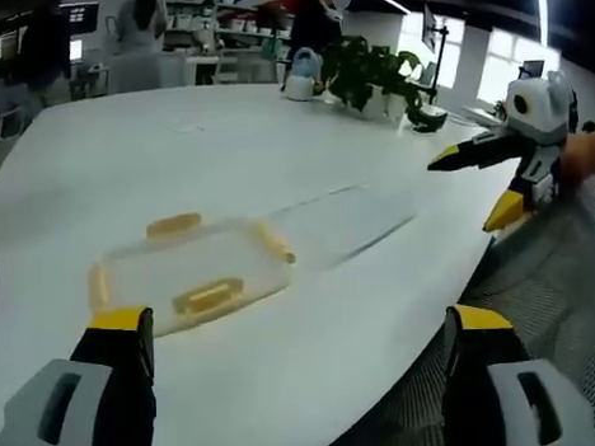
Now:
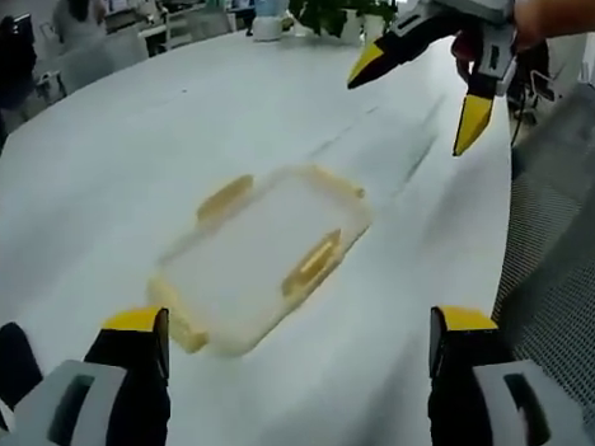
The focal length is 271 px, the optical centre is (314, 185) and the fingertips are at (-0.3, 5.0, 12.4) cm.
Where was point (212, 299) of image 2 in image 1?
[130, 296]
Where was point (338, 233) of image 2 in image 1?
[240, 282]
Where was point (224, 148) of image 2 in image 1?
[209, 183]
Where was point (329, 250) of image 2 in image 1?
[226, 293]
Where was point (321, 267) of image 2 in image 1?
[214, 304]
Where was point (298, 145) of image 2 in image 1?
[269, 201]
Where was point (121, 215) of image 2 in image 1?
[99, 211]
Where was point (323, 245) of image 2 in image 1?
[217, 286]
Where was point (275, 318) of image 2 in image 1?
[167, 329]
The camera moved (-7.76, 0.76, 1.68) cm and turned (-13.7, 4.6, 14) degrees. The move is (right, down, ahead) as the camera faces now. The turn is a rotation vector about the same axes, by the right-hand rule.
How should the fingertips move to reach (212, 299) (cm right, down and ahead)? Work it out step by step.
Same point in image 1: (130, 296)
Lens distortion: too large to triangulate
Depth ≈ 17.7 cm
Right of the camera ≈ -7.5 cm
Down from the camera ≈ 8.4 cm
Offset = (right, down, depth) - fingertips = (-7.5, 8.4, 17.7) - (-0.3, 5.0, 12.4) = (-7.2, 3.4, 5.3) cm
Is that point where the fingertips would close? no
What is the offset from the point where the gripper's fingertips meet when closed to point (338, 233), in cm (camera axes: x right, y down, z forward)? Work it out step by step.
Same point in image 1: (240, 282)
Lens distortion: small
With the camera's turn undone = (240, 282) rotated by (13.7, -4.6, -14) degrees = (239, 232)
Shift in x = 239 - 338 = -99 px
Pixels from centre = 239 - 314 = -75 px
Depth = (focal length · move right - pixels from centre · move ahead) / shift = (271 · (-7.76) - (-75) · 1.68) / (-99) = (-2102.96 - (-126)) / (-99) = -1976.96 / (-99) = 20.0 cm
Right of the camera = (x - centre x) · depth / focal length = (338 - 314) · 20.0 / 271 = 1.8 cm
Down from the camera = (y - centre y) · depth / focal length = (233 - 185) · 20.0 / 271 = 3.5 cm
Offset = (right, down, depth) - fingertips = (1.8, 3.5, 20.0) - (-0.3, 5.0, 12.4) = (2.1, -1.5, 7.6) cm
Is that point where the fingertips would close? no
